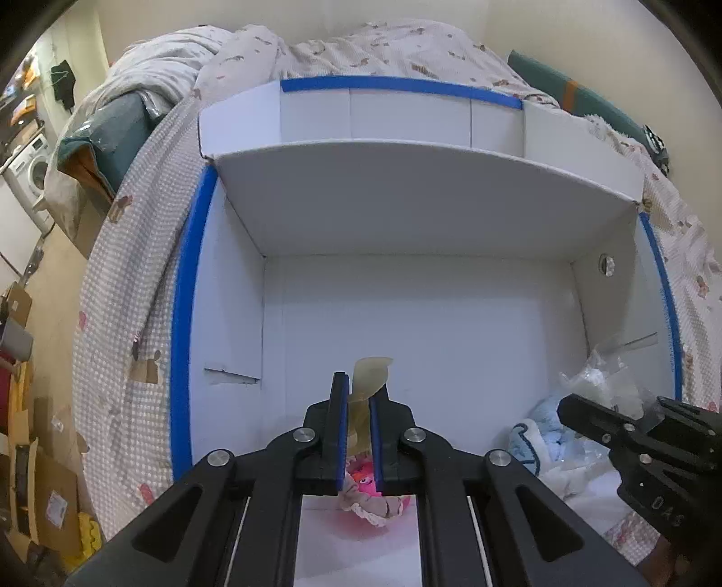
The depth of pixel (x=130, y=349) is 21.4 centimetres.
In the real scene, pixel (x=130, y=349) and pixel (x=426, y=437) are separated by 29.0 centimetres, point to point.
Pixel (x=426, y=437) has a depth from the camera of 7.7 centimetres.
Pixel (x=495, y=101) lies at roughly 27.1 centimetres from the camera.
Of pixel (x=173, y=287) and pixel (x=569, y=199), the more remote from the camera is pixel (x=173, y=287).
